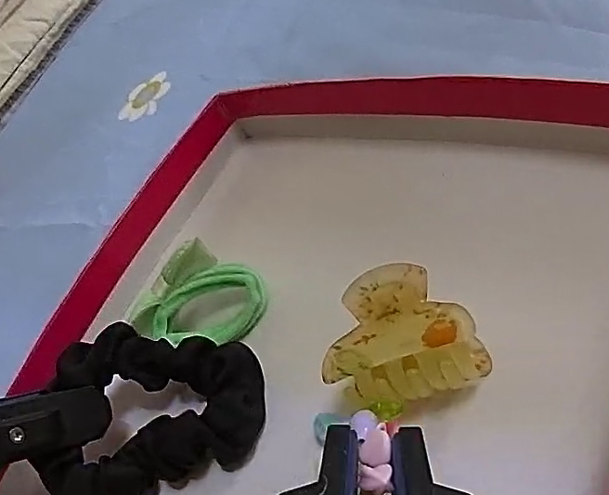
[request] Depth to point (289, 304), please.
A. 30 cm
B. 20 cm
C. 13 cm
[reply] B
[request] Give me the depth of point (95, 65).
A. 47 cm
B. 92 cm
[reply] A
[request] Work out how far point (184, 282) is from point (95, 65).
A. 35 cm
B. 16 cm
[reply] A
[request] Kindly provide the distance between point (495, 39) and point (421, 67). Roughly is fine.
[reply] 4 cm.
[request] What is the depth value of point (274, 449)?
A. 17 cm
B. 6 cm
C. 27 cm
D. 10 cm
[reply] A
[request] How far is point (274, 449) away from point (289, 304)?
A. 5 cm
B. 10 cm
[reply] A
[request] What is the distance between the camera and point (421, 67)?
A. 24 cm
B. 11 cm
[reply] A
